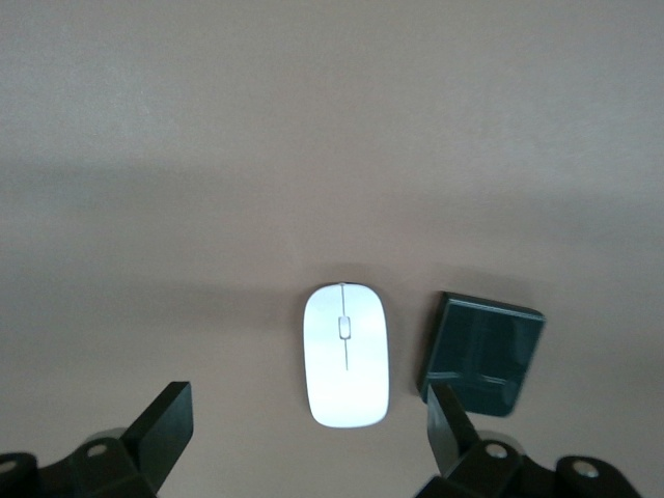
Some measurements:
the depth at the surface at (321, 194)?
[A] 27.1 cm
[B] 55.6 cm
A
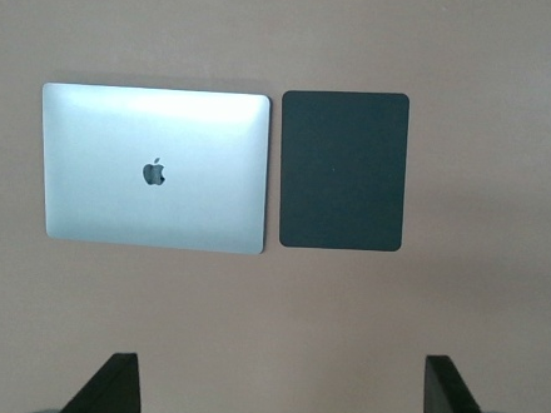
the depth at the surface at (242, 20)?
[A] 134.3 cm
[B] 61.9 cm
B
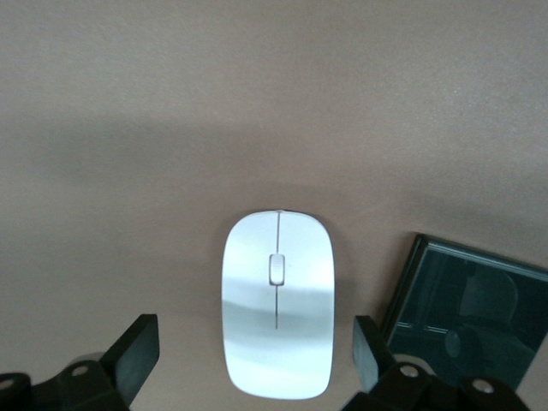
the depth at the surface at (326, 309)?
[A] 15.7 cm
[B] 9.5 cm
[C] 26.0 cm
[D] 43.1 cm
A
